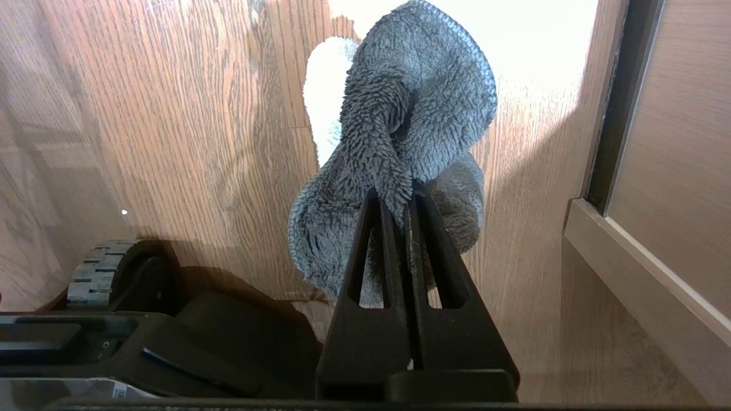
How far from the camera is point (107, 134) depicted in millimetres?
446

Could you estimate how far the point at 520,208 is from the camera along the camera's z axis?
0.479 m

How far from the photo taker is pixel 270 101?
42.2 centimetres

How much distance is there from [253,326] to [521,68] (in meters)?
0.462

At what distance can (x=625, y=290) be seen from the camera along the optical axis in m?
0.387

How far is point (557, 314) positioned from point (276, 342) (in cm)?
42.0

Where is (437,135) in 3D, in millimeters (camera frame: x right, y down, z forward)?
(25, -26, 129)

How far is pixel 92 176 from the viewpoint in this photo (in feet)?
1.550

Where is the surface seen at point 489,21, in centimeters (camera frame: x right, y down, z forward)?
(12.9, -19.5, 38.3)

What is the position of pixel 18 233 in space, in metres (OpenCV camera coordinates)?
(-0.491, 0.036, 0.516)

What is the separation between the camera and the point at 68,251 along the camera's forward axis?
0.527 meters

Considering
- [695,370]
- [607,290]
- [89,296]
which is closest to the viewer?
[695,370]

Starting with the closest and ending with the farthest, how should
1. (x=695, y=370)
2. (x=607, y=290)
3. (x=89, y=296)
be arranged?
(x=695, y=370) < (x=89, y=296) < (x=607, y=290)

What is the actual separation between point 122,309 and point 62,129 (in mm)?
232

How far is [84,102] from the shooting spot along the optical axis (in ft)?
1.405

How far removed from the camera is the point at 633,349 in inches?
23.31

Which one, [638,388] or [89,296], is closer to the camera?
[89,296]

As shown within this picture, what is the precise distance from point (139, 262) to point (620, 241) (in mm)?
566

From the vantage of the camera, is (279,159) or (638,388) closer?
(279,159)

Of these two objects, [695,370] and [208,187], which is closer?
[695,370]

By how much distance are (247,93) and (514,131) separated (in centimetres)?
31.5

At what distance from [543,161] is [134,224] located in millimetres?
546

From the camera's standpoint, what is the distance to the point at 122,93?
0.422 metres
